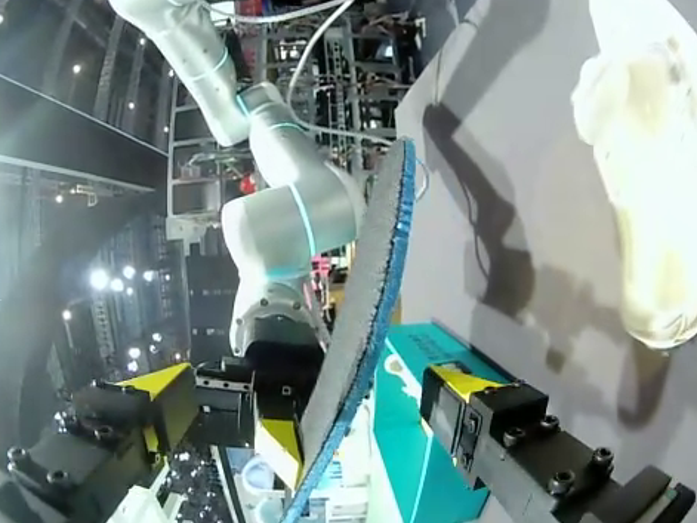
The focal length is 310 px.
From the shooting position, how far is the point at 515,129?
1.210 ft

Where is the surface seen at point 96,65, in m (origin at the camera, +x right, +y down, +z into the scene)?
(-4.235, -3.402, 3.249)

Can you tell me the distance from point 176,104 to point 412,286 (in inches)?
93.61

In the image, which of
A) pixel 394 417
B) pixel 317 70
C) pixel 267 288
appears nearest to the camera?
pixel 267 288

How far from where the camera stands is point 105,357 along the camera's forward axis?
13.712 feet

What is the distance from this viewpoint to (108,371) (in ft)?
13.78

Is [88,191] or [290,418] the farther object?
[88,191]

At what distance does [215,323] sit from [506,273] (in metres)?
6.72

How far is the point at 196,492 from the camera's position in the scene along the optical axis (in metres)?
5.53

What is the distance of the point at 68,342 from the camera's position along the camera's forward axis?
3354 millimetres

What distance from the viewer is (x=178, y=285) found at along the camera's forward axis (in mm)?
6112

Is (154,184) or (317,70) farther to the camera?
(154,184)

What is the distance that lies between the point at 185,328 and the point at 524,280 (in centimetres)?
721.0

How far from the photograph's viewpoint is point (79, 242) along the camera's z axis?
12.061 feet

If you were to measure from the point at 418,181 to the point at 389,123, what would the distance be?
203.4 centimetres

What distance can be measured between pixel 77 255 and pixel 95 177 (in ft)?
4.33

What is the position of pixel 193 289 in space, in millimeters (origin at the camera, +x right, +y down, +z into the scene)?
(-3314, 614, 6118)

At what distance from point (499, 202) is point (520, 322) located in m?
0.18

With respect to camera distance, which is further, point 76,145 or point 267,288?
point 76,145

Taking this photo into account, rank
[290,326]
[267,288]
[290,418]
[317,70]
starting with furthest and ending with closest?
[317,70]
[267,288]
[290,326]
[290,418]

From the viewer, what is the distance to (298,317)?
28.8 centimetres

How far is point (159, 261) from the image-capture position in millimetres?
5904

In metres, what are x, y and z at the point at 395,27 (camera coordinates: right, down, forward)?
(0.472, -2.076, 2.207)
